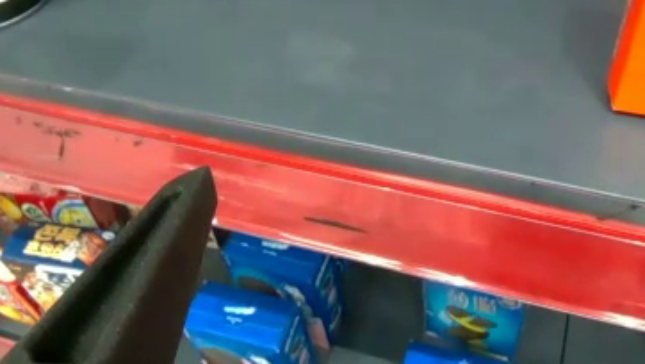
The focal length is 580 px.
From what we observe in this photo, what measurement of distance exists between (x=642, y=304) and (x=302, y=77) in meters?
0.170

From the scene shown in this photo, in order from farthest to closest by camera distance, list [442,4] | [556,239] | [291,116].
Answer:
[442,4]
[291,116]
[556,239]

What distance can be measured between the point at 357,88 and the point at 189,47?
0.299ft

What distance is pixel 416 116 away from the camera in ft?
0.785

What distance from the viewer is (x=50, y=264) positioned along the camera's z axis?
0.571 meters

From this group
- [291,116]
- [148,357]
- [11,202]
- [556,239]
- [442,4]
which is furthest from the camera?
[11,202]

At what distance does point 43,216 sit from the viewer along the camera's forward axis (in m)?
0.732

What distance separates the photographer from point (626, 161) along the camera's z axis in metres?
0.205

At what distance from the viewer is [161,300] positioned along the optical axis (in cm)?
9.4

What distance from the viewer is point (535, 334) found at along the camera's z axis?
606 mm

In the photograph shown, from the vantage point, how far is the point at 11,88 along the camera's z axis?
299 millimetres

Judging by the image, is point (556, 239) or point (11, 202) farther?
point (11, 202)

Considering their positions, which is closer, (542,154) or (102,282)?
(102,282)

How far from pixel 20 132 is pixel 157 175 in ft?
0.242

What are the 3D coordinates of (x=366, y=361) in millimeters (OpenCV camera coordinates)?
(48, 193, 621)

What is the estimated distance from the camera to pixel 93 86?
0.283 metres

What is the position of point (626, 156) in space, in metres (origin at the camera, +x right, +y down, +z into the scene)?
(0.115, -0.010, 0.207)

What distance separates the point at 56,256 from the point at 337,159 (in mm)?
430

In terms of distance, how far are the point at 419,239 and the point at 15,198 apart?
0.629m

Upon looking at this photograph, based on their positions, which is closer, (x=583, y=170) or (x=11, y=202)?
(x=583, y=170)

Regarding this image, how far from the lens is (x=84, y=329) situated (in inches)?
3.30

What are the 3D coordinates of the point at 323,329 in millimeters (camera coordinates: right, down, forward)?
(3, 150, 595)

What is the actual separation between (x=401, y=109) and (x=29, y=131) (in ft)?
0.569
